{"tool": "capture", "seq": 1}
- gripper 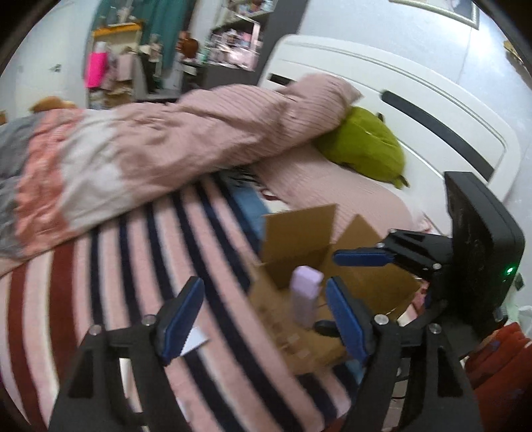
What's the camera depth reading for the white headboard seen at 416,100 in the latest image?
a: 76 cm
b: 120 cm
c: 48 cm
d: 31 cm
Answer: c
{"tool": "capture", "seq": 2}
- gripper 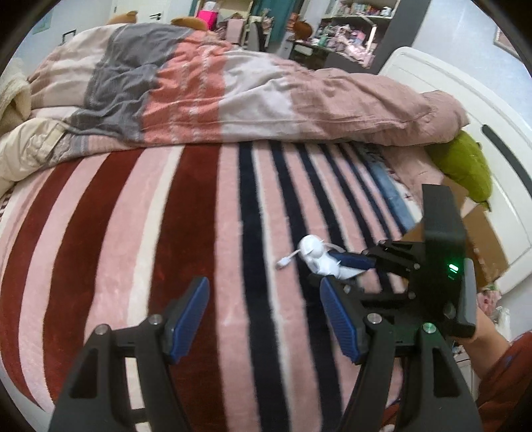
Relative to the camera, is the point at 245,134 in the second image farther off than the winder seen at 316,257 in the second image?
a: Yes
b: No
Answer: a
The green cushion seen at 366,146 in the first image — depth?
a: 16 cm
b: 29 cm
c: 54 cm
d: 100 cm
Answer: c
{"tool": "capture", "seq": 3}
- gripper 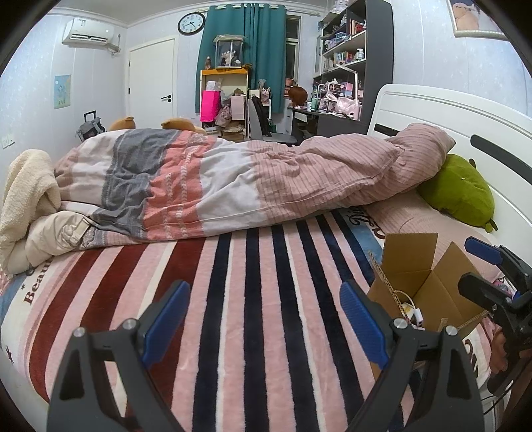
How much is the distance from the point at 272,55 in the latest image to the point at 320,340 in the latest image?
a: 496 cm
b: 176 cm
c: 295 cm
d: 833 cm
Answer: c
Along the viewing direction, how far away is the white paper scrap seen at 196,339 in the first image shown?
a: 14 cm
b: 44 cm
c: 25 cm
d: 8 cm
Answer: c
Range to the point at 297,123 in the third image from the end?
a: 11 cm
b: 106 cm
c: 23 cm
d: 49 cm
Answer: d
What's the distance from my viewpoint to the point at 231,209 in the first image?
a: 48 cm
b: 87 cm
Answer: a
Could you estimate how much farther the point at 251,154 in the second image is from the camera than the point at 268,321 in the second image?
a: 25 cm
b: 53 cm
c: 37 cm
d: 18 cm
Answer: d
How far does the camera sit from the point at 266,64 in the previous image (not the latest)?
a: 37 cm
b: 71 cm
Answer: a
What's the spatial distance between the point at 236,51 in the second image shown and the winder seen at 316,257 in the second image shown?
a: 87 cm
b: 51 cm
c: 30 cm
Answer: b
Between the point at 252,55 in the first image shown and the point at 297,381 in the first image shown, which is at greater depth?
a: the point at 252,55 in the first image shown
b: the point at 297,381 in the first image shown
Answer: a
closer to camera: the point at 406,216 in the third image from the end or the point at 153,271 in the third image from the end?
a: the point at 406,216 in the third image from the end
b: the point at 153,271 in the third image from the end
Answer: b
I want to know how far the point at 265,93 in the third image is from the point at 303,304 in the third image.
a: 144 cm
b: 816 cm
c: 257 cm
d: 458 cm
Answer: c
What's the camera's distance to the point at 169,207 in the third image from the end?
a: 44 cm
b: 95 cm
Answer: a
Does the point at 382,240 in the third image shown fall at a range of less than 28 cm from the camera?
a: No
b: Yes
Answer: a
